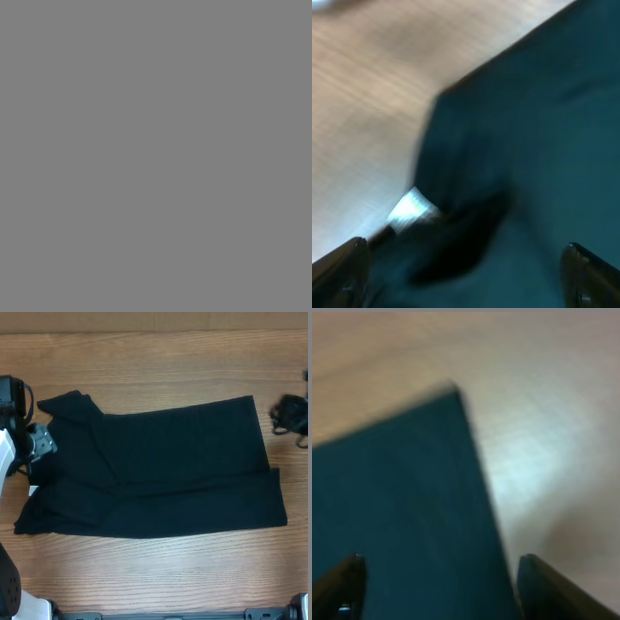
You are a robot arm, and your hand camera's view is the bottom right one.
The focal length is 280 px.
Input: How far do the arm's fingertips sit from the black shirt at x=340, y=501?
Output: Something like 8.1 inches.
